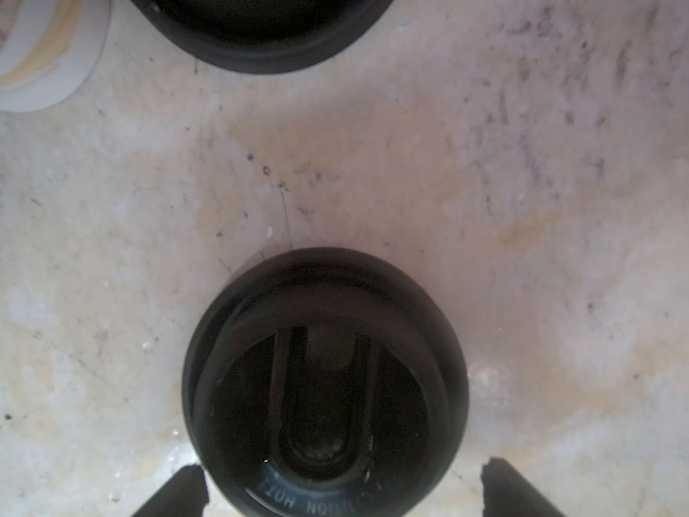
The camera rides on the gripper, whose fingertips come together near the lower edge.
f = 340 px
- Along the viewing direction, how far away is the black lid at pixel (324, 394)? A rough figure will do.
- 11 cm.
